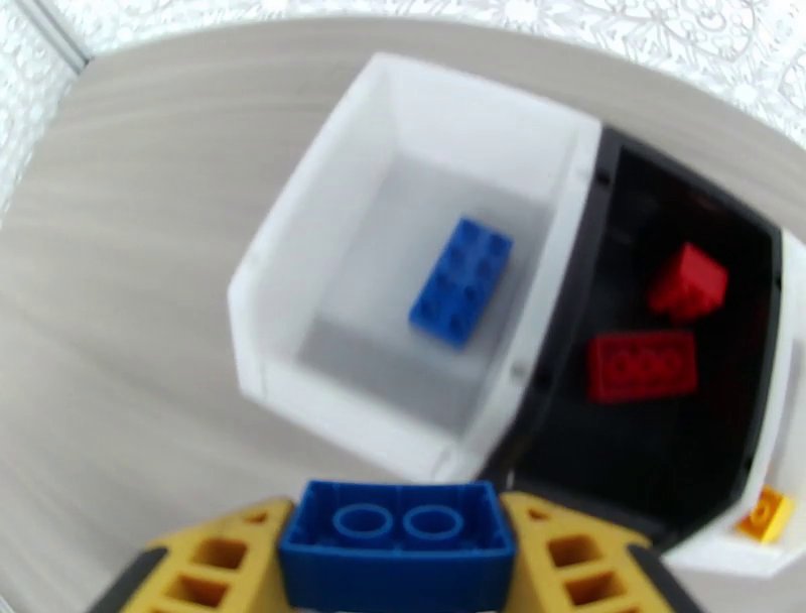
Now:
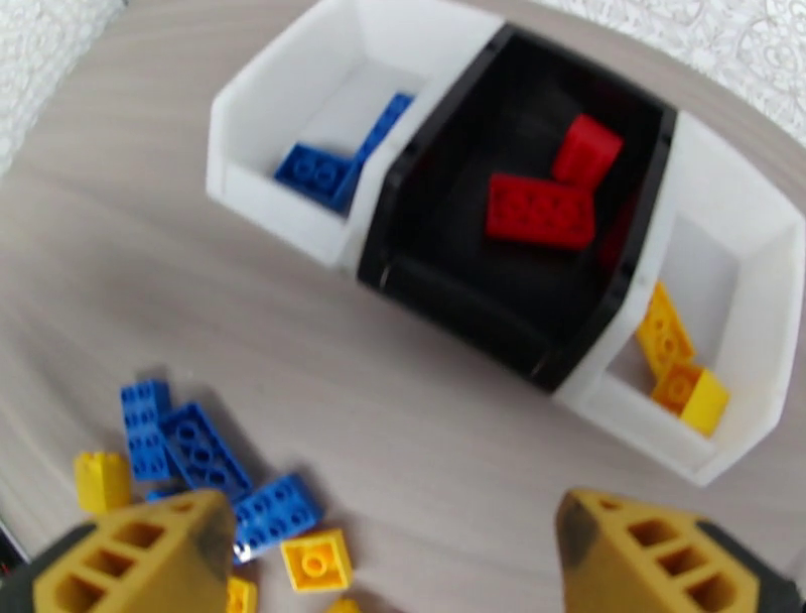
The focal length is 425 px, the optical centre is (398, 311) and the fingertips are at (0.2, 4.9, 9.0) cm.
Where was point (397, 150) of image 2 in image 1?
[525, 379]
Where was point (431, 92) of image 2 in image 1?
[549, 266]
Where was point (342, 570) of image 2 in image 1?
out of view
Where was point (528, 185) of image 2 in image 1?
[633, 339]
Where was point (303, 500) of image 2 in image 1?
out of view
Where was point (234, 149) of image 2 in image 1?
[264, 339]
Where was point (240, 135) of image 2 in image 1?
[268, 318]
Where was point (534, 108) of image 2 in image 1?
[624, 224]
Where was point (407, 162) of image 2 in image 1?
[544, 398]
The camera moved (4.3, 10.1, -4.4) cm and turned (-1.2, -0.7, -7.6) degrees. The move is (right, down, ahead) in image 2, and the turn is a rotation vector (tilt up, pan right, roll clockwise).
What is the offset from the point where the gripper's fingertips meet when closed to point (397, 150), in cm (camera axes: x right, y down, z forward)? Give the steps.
Same point in image 1: (525, 379)
Lens distortion: small
Without the rotation = (525, 379) rotated by (1.2, 0.7, 7.6) degrees = (521, 387)
Disparity in y = 387 − 150 = 237 px
Pixels from centre = 387 − 311 = 76 px
Depth = (focal length × move down − pixels from centre × move ahead) / disparity = (425 × 10.1 − 76 × (-4.4)) / 237 = (4292.5 − (-334.4)) / 237 = 4626.9 / 237 = 19.5 cm
Right of the camera ≈ 0.0 cm
Down from the camera ≈ -7.8 cm
From the fingertips = (right, down, depth) − fingertips = (0.0, -7.8, 19.5) − (0.2, 4.9, 9.0) = (-0.2, -12.7, 10.5) cm
Between the fingers? no
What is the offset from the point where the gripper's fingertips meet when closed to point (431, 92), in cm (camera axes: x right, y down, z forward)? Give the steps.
Same point in image 1: (549, 266)
Lens distortion: too large to triangulate
Depth by eye ≈ 19.4 cm
Right of the camera ≈ 1.7 cm
Down from the camera ≈ -11.2 cm
From the fingertips = (right, down, depth) − fingertips = (1.7, -11.2, 19.4) − (0.2, 4.9, 9.0) = (1.5, -16.1, 10.4) cm
Between the fingers? no
